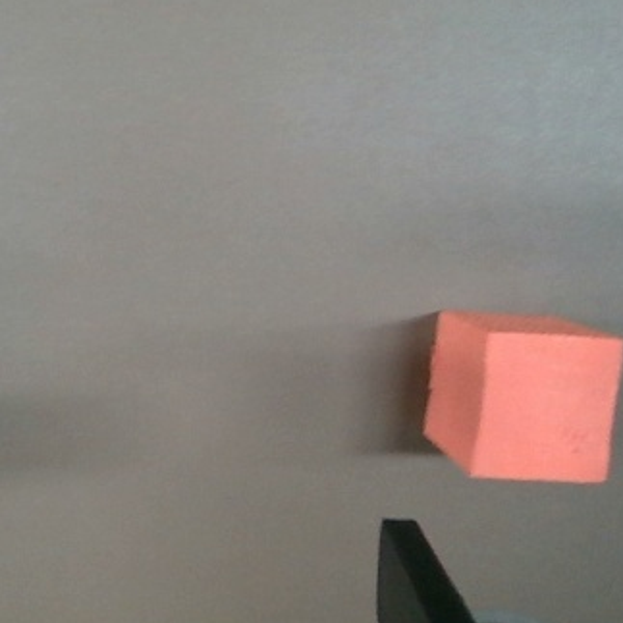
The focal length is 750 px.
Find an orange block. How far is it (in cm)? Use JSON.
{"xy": [523, 384], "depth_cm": 30.7}
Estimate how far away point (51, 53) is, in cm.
34.2
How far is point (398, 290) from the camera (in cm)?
36.0
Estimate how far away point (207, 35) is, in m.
0.343
